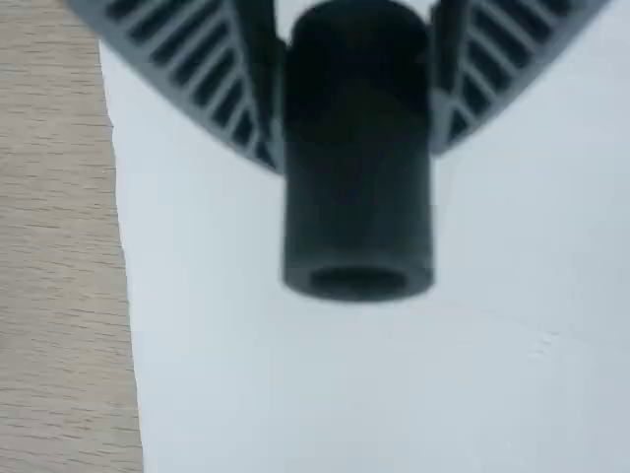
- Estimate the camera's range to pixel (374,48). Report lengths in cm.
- Close to 6.3 cm.
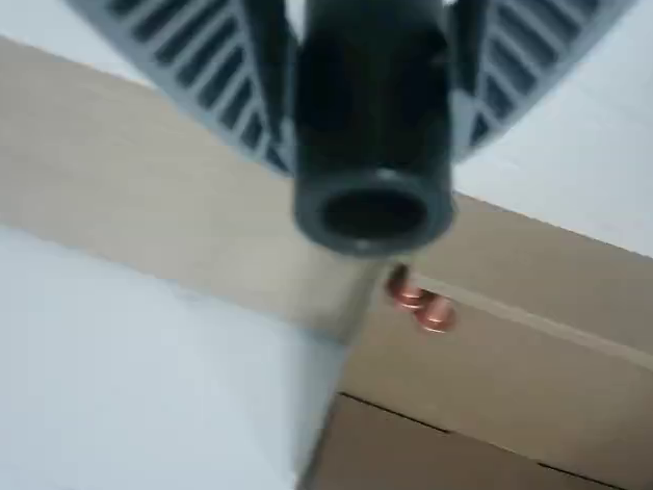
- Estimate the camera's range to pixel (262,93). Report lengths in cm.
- Close to 10.1 cm.
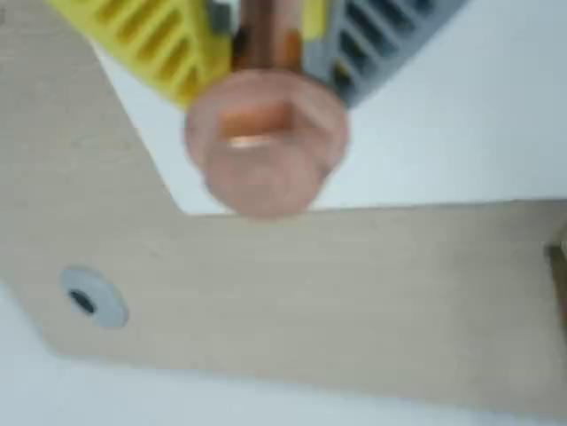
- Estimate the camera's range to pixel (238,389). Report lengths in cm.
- Close to 33.2 cm.
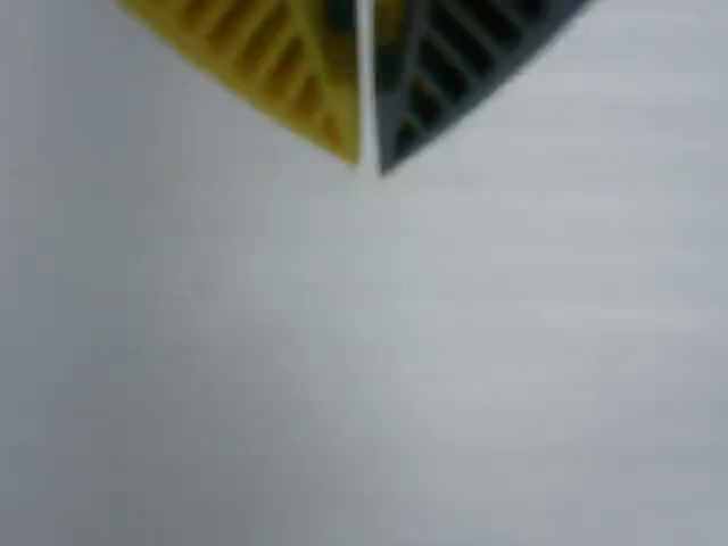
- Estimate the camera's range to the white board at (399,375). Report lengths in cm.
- Close to 23.5 cm.
